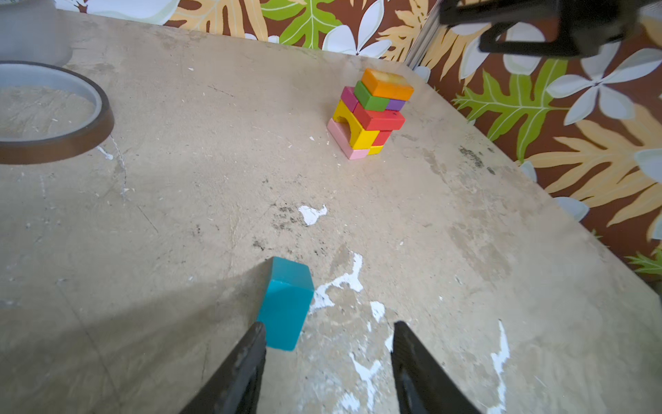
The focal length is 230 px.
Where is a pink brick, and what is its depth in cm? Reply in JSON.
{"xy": [339, 130], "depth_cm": 30.1}
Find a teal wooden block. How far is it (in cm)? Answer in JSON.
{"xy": [288, 298], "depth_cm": 14.6}
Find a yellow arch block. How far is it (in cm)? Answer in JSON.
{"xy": [362, 138], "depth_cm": 27.6}
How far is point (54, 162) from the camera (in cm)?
16.4
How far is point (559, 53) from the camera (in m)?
0.19
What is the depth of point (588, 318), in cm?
29.7
